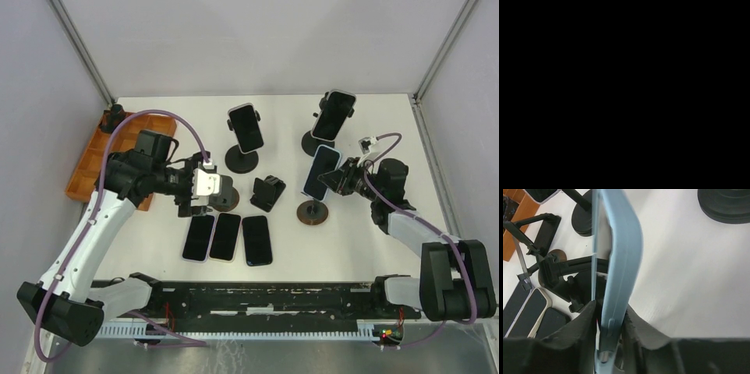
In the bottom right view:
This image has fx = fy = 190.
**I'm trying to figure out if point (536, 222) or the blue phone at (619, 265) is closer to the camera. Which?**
blue phone at (619, 265)

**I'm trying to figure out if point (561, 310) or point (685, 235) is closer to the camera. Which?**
point (685, 235)

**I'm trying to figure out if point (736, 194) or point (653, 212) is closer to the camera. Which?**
point (736, 194)

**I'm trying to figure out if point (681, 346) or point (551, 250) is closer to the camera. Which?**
point (681, 346)

